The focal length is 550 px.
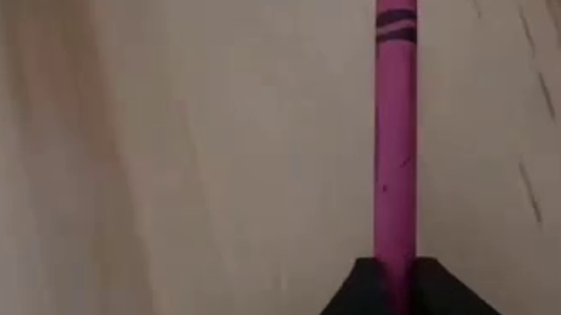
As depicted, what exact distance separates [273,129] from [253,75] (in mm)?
15

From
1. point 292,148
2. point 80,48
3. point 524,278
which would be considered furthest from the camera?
point 80,48

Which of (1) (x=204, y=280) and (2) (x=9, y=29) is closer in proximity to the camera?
(1) (x=204, y=280)

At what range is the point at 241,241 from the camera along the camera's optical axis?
129 millimetres

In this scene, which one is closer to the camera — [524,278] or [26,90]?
[524,278]

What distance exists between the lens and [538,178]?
0.11m

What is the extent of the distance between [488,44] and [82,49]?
10.4cm

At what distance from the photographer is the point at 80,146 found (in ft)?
0.48

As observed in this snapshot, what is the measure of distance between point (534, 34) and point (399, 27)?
42mm

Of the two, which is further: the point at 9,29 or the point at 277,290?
the point at 9,29

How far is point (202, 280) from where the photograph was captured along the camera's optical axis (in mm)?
130

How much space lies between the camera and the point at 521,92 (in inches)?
4.59

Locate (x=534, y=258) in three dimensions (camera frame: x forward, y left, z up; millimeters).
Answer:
(109, -53, -21)

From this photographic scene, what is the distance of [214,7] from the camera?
14.4 cm

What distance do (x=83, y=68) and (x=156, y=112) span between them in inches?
0.99

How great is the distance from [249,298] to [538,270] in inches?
2.51

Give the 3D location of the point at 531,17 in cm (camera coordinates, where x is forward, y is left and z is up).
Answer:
(11.9, -5.6, 3.1)

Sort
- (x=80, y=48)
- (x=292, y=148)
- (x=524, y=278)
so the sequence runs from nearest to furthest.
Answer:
1. (x=524, y=278)
2. (x=292, y=148)
3. (x=80, y=48)

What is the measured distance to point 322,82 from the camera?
131 mm

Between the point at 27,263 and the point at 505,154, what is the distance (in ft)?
0.39

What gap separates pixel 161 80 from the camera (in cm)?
14.4

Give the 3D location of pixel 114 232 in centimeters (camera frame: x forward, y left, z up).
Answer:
(13.9, 4.0, -1.9)

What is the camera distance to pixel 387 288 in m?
0.09
